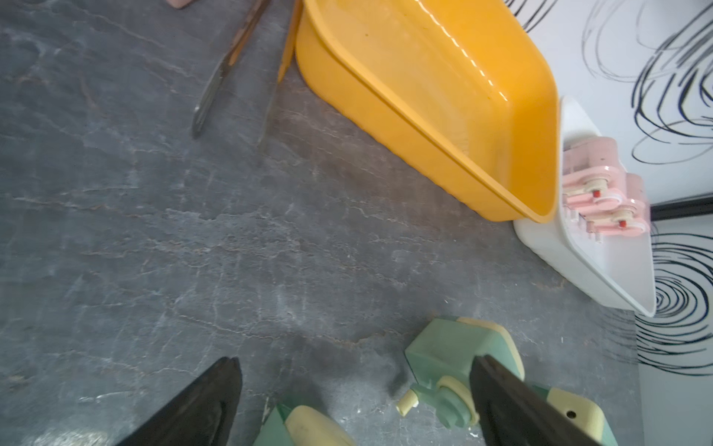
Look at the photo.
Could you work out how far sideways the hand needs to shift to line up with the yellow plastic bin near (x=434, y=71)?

right: 11.0 cm

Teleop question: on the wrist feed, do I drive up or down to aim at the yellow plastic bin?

up

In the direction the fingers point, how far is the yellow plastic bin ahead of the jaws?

about 32.6 cm

